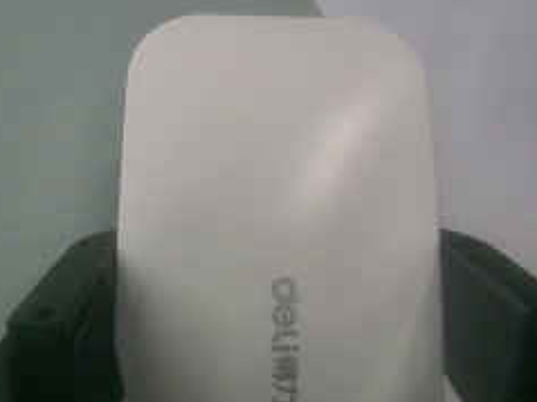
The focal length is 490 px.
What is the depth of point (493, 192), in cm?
26.2
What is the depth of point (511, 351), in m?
0.07
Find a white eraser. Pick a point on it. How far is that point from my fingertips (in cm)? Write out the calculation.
Where the fingertips would meet: pixel (268, 264), depth ≈ 11.4 cm
White eraser: pixel (281, 302), depth ≈ 8.5 cm
Ahead = object depth - fingertip depth = 8.5 - 11.4 = -2.9 cm
Right of the fingertips ≈ 0.0 cm
Down from the fingertips ≈ 0.5 cm
Straight-line distance = √(ahead² + right² + down²) = √((-2.9)² + 0.0² + 0.5²) = 2.9 cm
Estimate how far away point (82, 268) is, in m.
0.08
